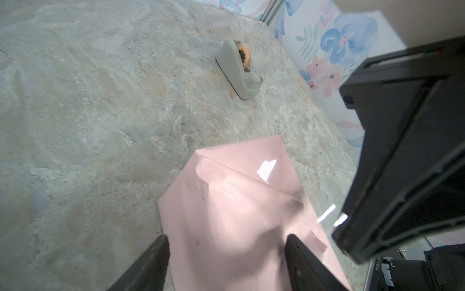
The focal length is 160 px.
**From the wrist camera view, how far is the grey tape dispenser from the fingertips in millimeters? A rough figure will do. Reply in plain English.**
The grey tape dispenser sits 320 millimeters from the gripper's fingertips.

